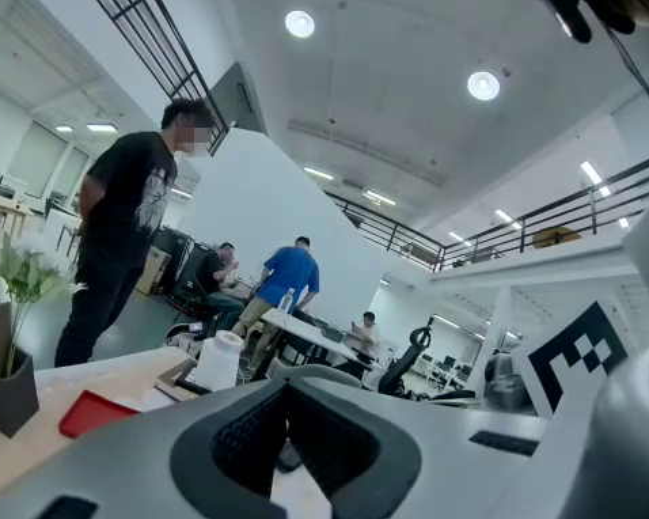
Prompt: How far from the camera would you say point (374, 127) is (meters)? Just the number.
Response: 5.16

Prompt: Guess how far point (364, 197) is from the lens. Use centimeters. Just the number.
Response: 631

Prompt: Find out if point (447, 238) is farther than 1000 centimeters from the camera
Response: no

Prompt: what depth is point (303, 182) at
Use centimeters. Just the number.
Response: 355

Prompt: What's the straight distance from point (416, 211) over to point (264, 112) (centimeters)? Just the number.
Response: 522

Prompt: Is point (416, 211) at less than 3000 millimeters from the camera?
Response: no

